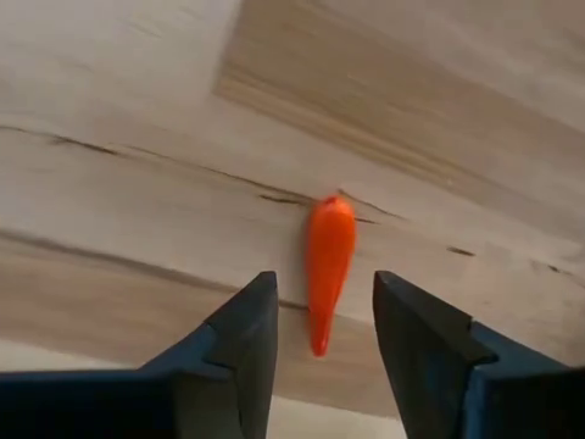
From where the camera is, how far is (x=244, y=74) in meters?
0.103

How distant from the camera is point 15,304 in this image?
125 millimetres

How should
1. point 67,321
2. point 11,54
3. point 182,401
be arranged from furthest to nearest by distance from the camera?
point 67,321 > point 11,54 > point 182,401

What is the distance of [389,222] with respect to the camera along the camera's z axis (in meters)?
0.126

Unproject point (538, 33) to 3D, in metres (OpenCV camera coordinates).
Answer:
(0.067, -0.050, 0.106)

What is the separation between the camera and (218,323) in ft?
0.237

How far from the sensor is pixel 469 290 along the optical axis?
14.2 cm

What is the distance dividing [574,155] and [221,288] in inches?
4.74

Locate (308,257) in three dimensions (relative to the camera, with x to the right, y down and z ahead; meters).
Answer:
(0.005, 0.012, 0.125)

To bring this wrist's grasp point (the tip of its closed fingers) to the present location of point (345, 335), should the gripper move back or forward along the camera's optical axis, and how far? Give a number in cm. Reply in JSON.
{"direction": "forward", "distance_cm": 3.6}

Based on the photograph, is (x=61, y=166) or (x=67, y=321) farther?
(x=67, y=321)

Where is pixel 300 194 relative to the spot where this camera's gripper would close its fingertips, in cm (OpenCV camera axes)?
(-0.9, -2.7, 1.0)

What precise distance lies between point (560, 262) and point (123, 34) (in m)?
0.157

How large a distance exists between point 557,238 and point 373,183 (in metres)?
0.072

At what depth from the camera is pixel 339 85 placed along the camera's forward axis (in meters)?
0.107

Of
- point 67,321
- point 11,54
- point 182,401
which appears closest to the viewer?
point 182,401

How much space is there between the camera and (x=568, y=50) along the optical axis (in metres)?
0.109

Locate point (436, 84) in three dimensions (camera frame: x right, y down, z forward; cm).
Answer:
(4.0, -3.7, 10.9)

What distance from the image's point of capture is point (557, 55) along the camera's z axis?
0.358ft

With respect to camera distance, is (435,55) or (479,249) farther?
(479,249)

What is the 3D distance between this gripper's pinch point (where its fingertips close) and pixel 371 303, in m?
0.036

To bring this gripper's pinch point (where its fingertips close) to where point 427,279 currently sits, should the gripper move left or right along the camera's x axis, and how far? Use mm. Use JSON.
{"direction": "right", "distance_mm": 35}

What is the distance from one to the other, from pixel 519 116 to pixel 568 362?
0.376 ft

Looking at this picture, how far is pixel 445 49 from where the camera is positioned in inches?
4.15

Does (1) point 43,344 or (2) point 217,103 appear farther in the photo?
(1) point 43,344

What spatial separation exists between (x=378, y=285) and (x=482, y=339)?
1.40 inches

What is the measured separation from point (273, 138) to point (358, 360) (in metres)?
0.092
